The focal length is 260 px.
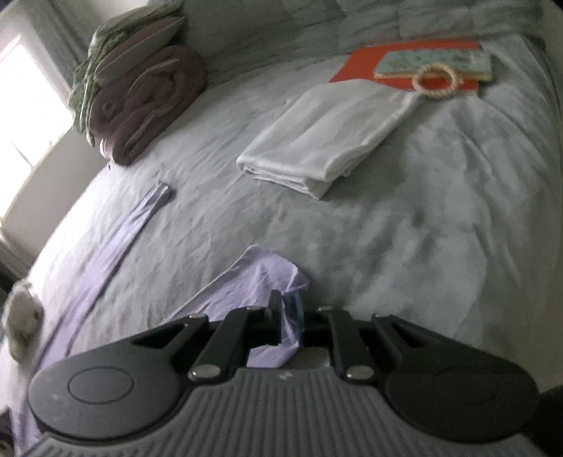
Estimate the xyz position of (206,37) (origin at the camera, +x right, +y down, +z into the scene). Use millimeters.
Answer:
(-272, -698, 702)

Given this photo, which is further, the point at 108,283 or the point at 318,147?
the point at 108,283

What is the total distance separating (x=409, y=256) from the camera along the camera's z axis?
146 mm

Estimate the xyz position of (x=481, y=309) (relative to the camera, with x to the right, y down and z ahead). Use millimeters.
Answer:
(102, 39, 103)

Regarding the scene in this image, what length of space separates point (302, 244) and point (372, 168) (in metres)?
0.088

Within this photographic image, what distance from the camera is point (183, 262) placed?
0.258 meters

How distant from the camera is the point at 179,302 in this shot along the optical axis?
222 mm

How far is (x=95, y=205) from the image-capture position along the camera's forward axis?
2.414ft

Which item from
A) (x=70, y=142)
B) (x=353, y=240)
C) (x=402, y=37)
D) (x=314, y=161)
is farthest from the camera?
(x=70, y=142)

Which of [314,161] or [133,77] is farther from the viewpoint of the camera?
[133,77]

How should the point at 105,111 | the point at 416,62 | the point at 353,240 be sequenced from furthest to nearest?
the point at 105,111
the point at 416,62
the point at 353,240

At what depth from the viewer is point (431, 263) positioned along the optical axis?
13.5 cm

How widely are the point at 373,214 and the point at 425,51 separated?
30.0 cm

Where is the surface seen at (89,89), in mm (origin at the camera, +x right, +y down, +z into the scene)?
(-736, -552, 670)

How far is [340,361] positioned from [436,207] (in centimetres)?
13.8

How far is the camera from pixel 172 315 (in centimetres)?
21.5

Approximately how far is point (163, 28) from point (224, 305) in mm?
1057

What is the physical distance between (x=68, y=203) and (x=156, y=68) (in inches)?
75.34

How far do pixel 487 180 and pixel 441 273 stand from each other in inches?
3.25

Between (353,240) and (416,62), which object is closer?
(353,240)

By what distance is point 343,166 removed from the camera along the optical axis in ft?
0.659

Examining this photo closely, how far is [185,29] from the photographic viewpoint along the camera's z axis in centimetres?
73.5

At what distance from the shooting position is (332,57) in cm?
42.7
